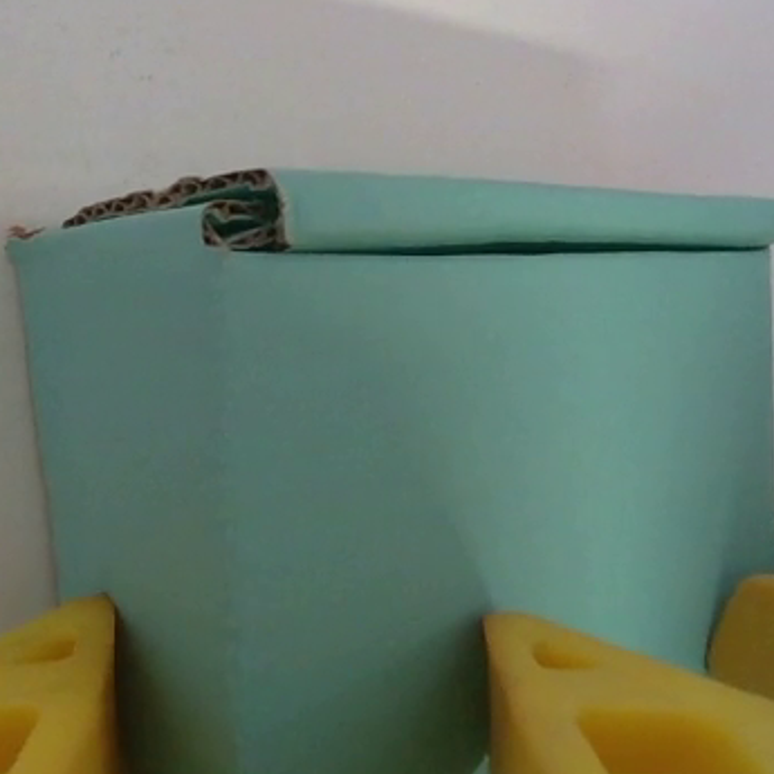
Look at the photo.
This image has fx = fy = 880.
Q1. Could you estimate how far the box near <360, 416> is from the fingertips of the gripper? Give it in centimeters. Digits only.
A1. 3.1

